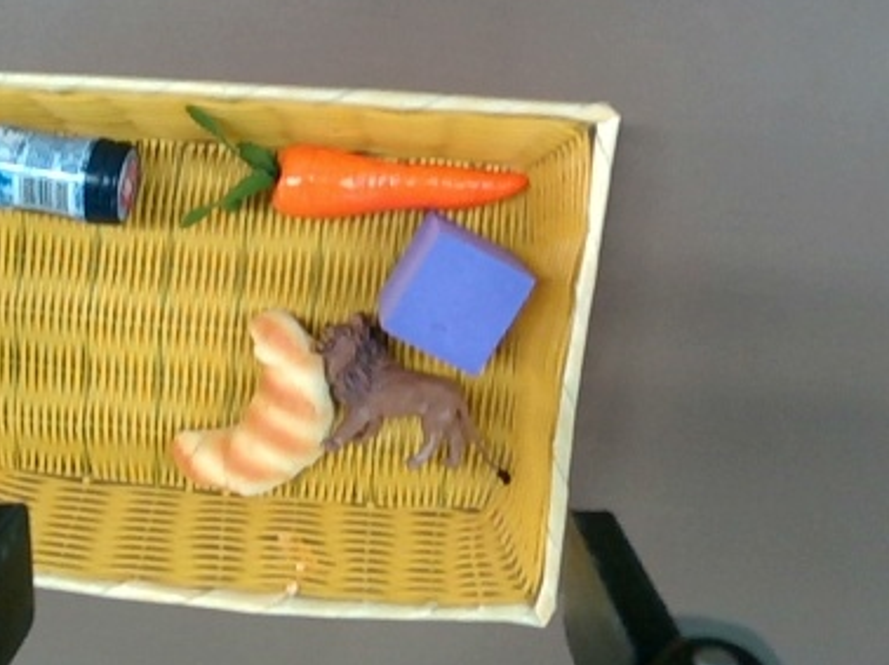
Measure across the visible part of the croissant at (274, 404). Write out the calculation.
Actual span ≈ 10.2 cm
Opposite edges: (220, 488), (312, 347)
Apparent span = √((312 − 220)² + (488 − 347)²) = 168 px
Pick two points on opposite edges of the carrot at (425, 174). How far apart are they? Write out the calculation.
Actual span ≈ 15.7 cm
Opposite edges: (250, 168), (527, 179)
Apparent span = √((527 − 250)² + (179 − 168)²) = 277 px
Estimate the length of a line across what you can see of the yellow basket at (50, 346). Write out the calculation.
Actual span ≈ 28.9 cm
Opposite edges: (216, 605), (244, 84)
Apparent span = √((244 − 216)² + (605 − 84)²) = 522 px
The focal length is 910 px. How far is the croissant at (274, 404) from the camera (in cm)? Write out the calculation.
Depth = focal length × actual span ÷ apparent span = 910 × 10.2 ÷ 168 = 55.2 cm
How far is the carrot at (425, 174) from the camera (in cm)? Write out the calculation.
Depth = focal length × actual span ÷ apparent span = 910 × 15.7 ÷ 277 = 51.6 cm
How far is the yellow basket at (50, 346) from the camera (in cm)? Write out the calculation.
Depth = focal length × actual span ÷ apparent span = 910 × 28.9 ÷ 522 = 50.4 cm
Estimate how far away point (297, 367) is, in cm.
52.1
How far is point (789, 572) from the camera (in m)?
0.563
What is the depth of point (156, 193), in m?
0.536
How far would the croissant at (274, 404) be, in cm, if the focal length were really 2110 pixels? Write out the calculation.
Depth = focal length × actual span ÷ apparent span = 2110 × 10.2 ÷ 168 = 128.1 cm
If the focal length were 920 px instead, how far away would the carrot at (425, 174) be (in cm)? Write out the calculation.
Depth = focal length × actual span ÷ apparent span = 920 × 15.7 ÷ 277 = 52.1 cm
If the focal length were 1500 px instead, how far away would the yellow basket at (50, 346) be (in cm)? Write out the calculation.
Depth = focal length × actual span ÷ apparent span = 1500 × 28.9 ÷ 522 = 83.0 cm
